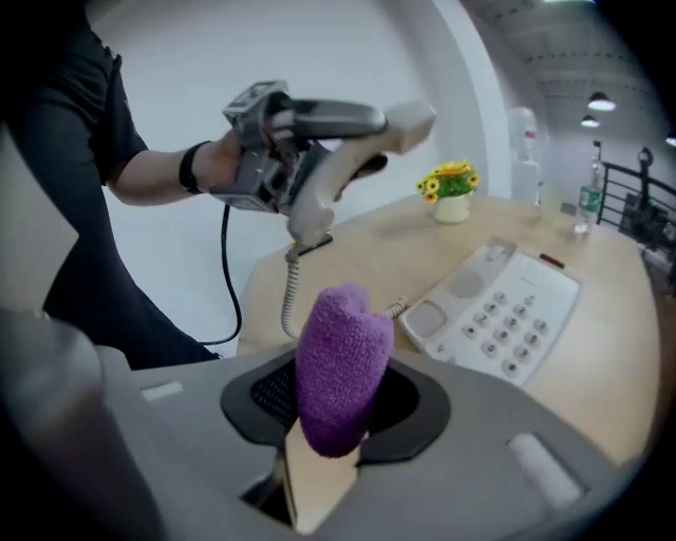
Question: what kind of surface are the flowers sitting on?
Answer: a light wooden table

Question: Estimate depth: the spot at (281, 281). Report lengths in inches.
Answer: The camera is 17.5 in from the spot at (281, 281).

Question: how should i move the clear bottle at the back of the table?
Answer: grip it gently and keep it upright

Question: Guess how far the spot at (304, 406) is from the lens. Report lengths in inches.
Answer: Looks like 2.7 in.

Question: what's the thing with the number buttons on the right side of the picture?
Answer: it's the base of a white corded desk phone.

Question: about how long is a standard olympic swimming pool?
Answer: an olympic pool is 50 metres long.

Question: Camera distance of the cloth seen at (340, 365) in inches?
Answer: It's 2.7 in away.

